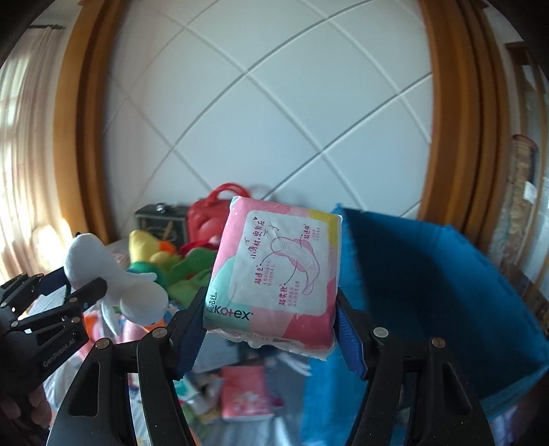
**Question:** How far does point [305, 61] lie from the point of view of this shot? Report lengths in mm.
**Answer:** I'd say 576mm.

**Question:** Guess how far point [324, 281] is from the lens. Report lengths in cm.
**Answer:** Looks like 11.1cm.

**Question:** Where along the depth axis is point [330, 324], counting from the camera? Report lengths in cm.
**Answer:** I'd estimate 10.0cm.

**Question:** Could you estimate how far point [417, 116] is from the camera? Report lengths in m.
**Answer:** Depth: 0.595m.

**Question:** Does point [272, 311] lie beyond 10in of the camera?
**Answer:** No.

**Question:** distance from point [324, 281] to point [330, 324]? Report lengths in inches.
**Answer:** ~0.9in

